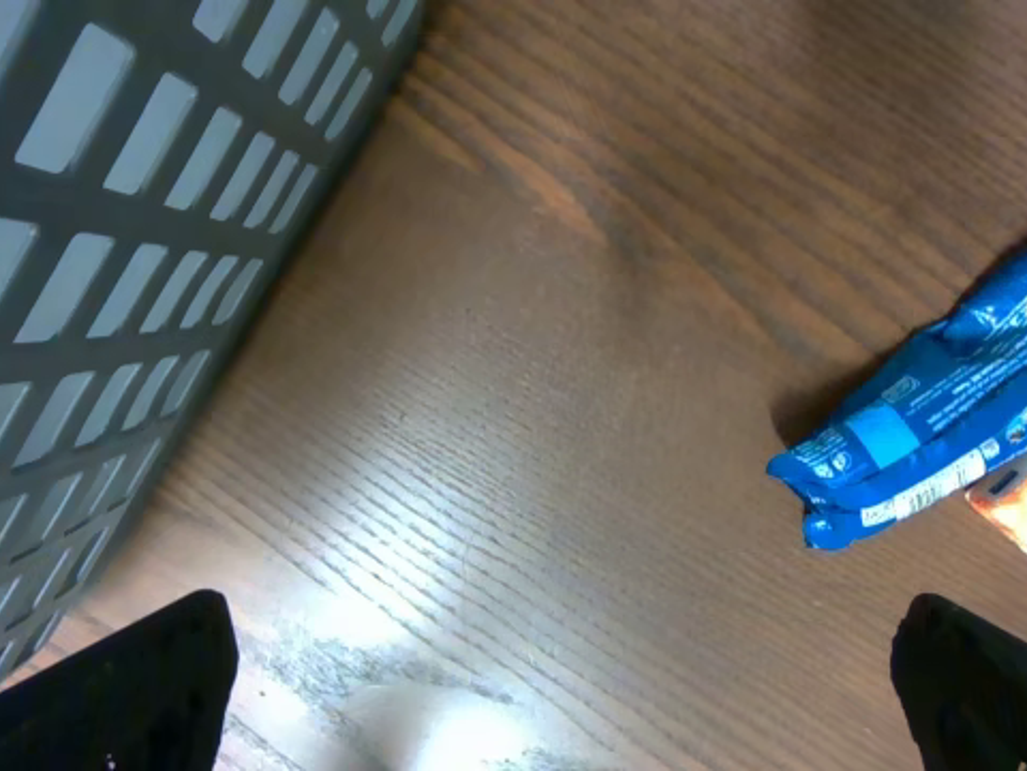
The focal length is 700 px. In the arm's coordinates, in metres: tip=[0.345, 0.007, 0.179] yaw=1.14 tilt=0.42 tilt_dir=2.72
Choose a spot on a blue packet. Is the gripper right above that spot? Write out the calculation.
Blue packet: pixel (1004, 371)
Going straight down, the gripper lands at: (557, 450)
Error right in the image ≈ 0.166 m
Error up in the image ≈ 0.034 m
Image right, in the arm's axes = (cos(yaw), sin(yaw)) = (cos(1.14), sin(1.14)) = (0.418, 0.909)
Image up, in the arm's axes = (-sin(yaw), cos(yaw)) = (-0.909, 0.418)
Move = error right × image right + error up × image up = 0.166 × (0.418, 0.909) + 0.034 × (-0.909, 0.418) = (0.038, 0.165) m
Target = tip + move = (0.345, 0.007) + (0.038, 0.165) = (0.383, 0.172) m
Distance to move = √(0.038² + 0.165²) = 0.169 m
Lined up (within 0.02 m)? 0.169 ≥ 0.02, so no
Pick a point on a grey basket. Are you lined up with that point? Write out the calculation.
Grey basket: pixel (114, 142)
Going straight down, the gripper lands at: (557, 450)
Error right in the image ≈ -0.086 m
Error up in the image ≈ 0.078 m
Image right, in the arm's axes = (cos(yaw), sin(yaw)) = (cos(1.14), sin(1.14)) = (0.418, 0.909)
Image up, in the arm's axes = (-sin(yaw), cos(yaw)) = (-0.909, 0.418)
Move = error right × image right + error up × image up = -0.086 × (0.418, 0.909) + 0.078 × (-0.909, 0.418) = (-0.107, -0.046) m
Target = tip + move = (0.345, 0.007) + (-0.107, -0.046) = (0.238, -0.039) m
Distance to move = √((-0.107)² + (-0.046)²) = 0.116 m
Lined up (within 0.02 m)? 0.116 ≥ 0.02, so no
